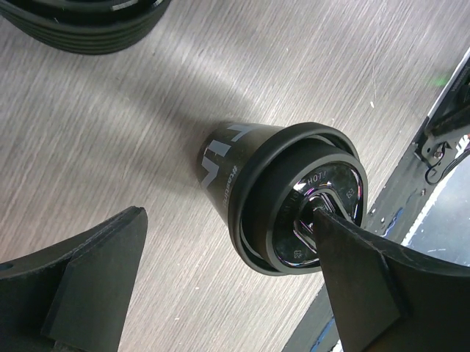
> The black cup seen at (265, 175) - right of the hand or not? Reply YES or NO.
YES.
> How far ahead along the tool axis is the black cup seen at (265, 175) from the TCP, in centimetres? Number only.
0.6
